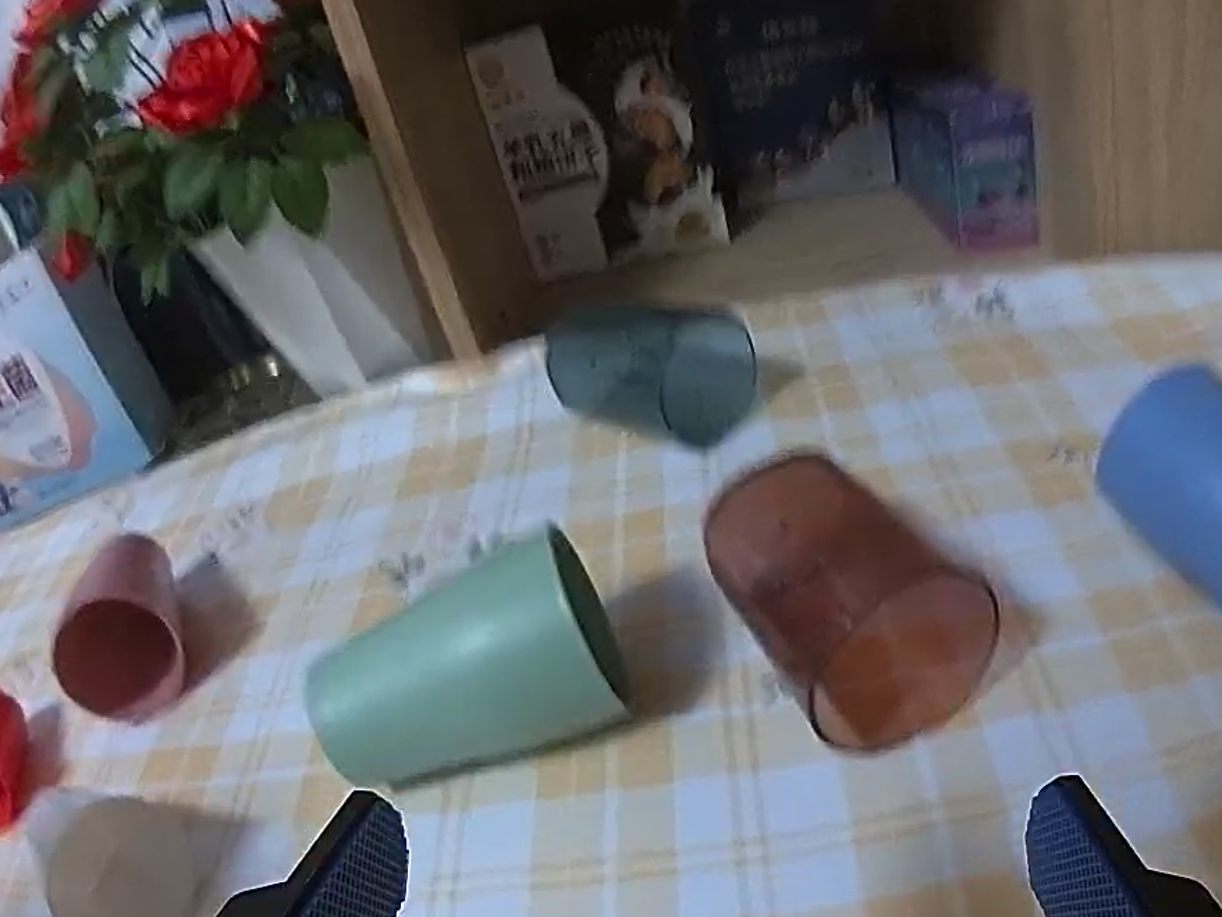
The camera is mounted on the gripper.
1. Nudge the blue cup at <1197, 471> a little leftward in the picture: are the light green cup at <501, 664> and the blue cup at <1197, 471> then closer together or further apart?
closer together
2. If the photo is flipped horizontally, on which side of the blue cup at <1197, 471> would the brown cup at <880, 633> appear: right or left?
right
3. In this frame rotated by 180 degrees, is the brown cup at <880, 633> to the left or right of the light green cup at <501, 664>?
left
